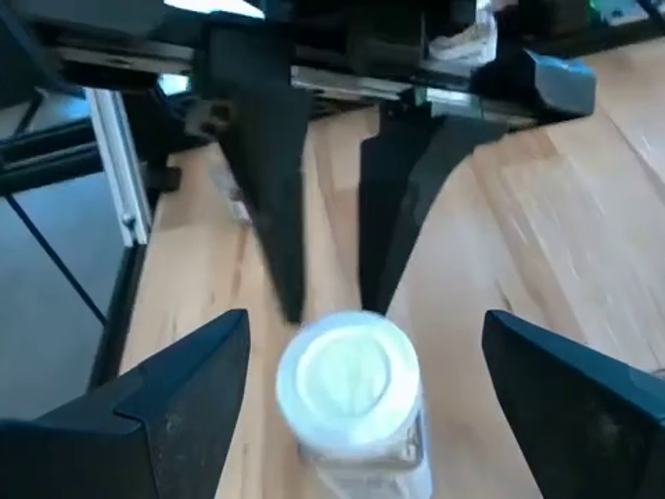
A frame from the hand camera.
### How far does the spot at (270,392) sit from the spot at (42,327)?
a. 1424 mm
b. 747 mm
a. 1424 mm

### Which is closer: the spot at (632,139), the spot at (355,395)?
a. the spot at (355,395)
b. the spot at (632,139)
a. the spot at (355,395)

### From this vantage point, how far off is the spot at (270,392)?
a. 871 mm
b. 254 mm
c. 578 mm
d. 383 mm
b. 254 mm

